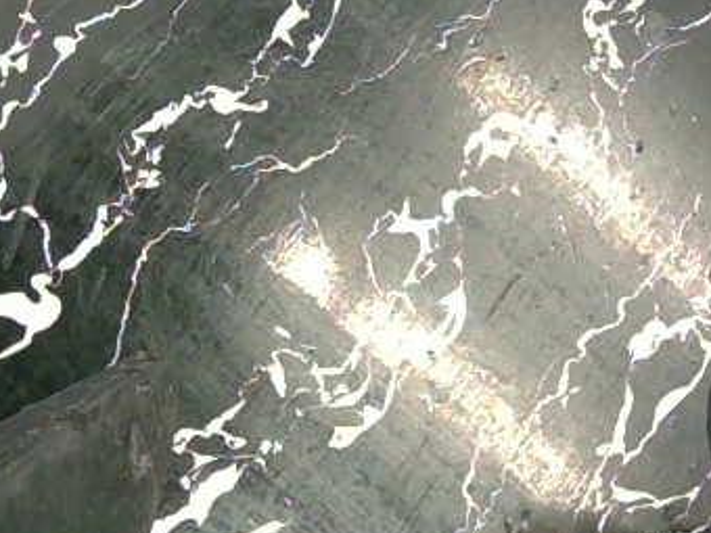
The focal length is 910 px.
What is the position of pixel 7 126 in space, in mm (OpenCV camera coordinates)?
(-116, -47, 318)

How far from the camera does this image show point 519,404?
1.162 ft

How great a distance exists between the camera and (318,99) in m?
0.34

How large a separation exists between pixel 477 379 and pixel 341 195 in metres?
0.09

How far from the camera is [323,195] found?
13.47 inches

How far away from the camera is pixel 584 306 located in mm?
364

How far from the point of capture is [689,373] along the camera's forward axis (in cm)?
37.4

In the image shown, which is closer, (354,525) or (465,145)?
(354,525)

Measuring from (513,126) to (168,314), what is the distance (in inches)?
6.04

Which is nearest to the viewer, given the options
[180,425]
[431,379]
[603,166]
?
[180,425]

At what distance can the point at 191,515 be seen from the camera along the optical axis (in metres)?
0.32

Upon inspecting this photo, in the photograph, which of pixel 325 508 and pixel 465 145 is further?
pixel 465 145

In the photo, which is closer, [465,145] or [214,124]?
[214,124]

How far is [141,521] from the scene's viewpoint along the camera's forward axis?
141mm

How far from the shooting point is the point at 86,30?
32.7 centimetres

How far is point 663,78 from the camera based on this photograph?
15.04 inches

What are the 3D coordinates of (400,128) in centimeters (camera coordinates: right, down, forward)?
(1.8, -5.3, 35.2)

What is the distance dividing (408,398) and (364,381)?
0.060 ft

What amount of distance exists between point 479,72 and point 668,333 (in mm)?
135

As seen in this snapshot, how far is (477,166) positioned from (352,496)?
13.6 cm

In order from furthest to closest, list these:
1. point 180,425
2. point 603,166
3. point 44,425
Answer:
point 603,166, point 180,425, point 44,425

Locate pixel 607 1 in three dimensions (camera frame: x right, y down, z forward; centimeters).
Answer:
(10.9, -11.4, 37.8)

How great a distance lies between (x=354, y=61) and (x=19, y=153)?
0.406 feet
